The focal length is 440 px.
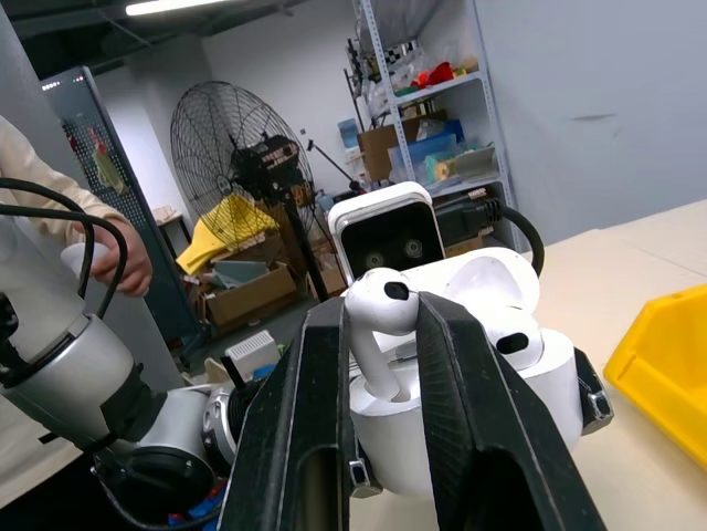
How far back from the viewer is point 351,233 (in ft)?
0.606

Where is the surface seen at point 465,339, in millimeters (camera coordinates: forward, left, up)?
(74, -20, -13)

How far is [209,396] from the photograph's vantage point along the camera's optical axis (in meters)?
0.314

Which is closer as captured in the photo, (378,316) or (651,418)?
(378,316)

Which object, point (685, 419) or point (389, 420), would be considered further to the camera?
point (685, 419)

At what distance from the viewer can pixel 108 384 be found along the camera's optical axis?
0.267 meters

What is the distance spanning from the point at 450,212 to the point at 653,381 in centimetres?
19.8

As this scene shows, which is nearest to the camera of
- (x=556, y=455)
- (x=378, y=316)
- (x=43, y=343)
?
(x=556, y=455)

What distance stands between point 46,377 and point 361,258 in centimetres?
19.5

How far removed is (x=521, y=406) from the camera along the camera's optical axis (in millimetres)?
63

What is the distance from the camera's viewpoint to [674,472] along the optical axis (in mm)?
249

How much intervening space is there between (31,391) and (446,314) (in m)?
0.259

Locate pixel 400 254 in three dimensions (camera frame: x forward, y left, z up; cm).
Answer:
(18.9, -2.3, 0.4)

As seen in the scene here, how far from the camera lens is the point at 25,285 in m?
0.238

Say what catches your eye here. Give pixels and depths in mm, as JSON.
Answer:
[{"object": "case", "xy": [486, 364], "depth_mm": 69}]

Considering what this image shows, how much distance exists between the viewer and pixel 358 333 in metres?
0.107

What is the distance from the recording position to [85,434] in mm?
264

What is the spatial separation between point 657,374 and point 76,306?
0.369 m
